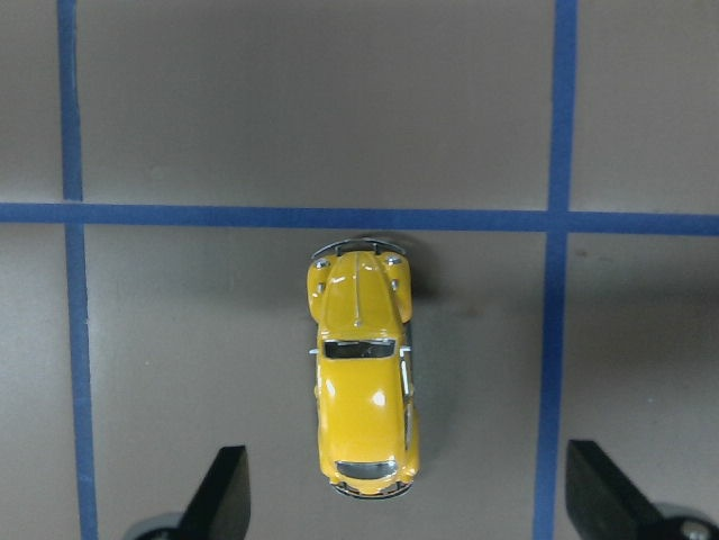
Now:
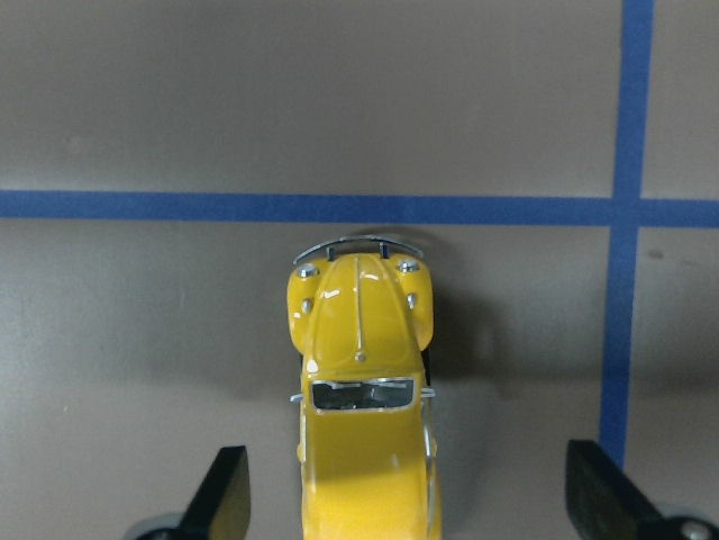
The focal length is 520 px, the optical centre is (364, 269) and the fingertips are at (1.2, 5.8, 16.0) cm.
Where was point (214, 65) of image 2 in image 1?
[255, 116]
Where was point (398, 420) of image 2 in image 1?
[384, 366]
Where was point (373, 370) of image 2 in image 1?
[367, 333]
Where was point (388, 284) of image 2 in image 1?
[378, 273]
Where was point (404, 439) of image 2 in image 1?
[388, 380]
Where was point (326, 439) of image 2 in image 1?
[335, 380]
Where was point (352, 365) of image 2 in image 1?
[352, 329]
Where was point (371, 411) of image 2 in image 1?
[365, 360]
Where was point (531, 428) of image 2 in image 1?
[489, 377]
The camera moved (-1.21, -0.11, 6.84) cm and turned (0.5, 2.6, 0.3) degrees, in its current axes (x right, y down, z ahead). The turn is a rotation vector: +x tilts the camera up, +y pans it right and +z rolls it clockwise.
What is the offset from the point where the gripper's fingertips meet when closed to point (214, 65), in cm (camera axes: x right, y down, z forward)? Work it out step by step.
Match in image 1: (255, 116)
Lens distortion: small
With the camera's turn undone = (255, 116) rotated by (-0.5, -2.6, -0.3) degrees = (230, 120)
Disparity in y = 120 - 65 = 55 px
Pixels from centre = 120 - 269 = -149 px
Depth = (focal length * move down - pixels from centre * move ahead) / disparity = (520 * (-0.11) - (-149) * 6.84) / 55 = (-57.2 - (-1019.16)) / 55 = 961.96 / 55 = 17.5 cm
Right of the camera = (x - centre x) * depth / focal length = (214 - 364) * 17.5 / 520 = -5.0 cm
Down from the camera = (y - centre y) * depth / focal length = (65 - 269) * 17.5 / 520 = -6.9 cm
From the fingertips = (right, down, depth) - fingertips = (-5.0, -6.9, 17.5) - (1.2, 5.8, 16.0) = (-6.2, -12.7, 1.5) cm
Between the fingers? no
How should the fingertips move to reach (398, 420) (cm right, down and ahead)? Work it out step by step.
Match in image 1: (384, 366)
Lens distortion: small
With the camera's turn undone = (384, 366) rotated by (-0.5, -2.6, -0.3) degrees = (361, 371)
Disparity in y = 371 - 420 = -49 px
Pixels from centre = 371 - 269 = 102 px
Depth = (focal length * move down - pixels from centre * move ahead) / disparity = (520 * (-0.11) - 102 * 6.84) / (-49) = (-57.2 - 697.68) / (-49) = -754.88 / (-49) = 15.4 cm
Right of the camera = (x - centre x) * depth / focal length = (398 - 364) * 15.4 / 520 = 1.0 cm
Down from the camera = (y - centre y) * depth / focal length = (420 - 269) * 15.4 / 520 = 4.5 cm
From the fingertips = (right, down, depth) - fingertips = (1.0, 4.5, 15.4) - (1.2, 5.8, 16.0) = (-0.2, -1.3, -0.6) cm
Between the fingers? maybe
